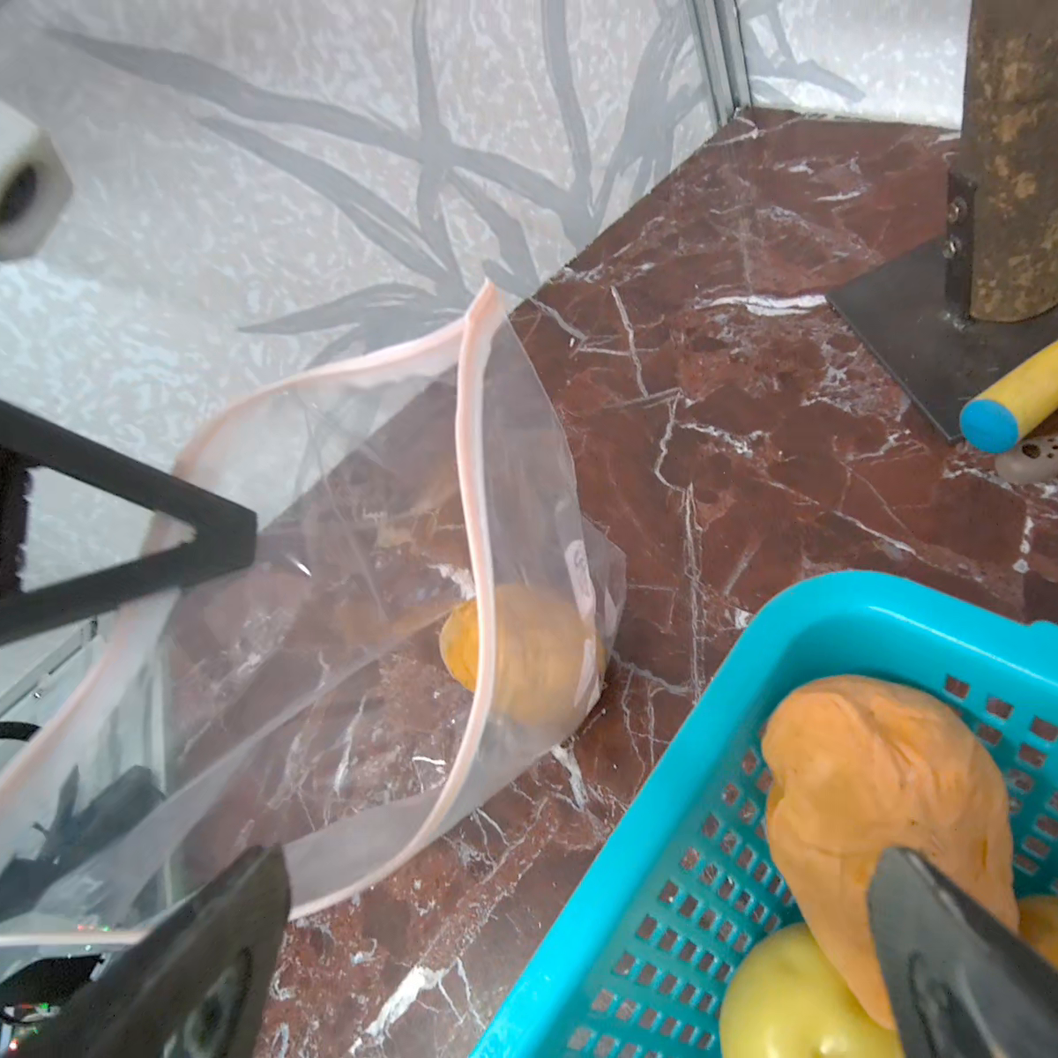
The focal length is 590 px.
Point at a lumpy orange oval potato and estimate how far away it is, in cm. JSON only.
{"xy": [884, 773], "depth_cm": 14.9}
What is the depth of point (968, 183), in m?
0.279
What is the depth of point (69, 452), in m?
0.154
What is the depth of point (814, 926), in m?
0.160
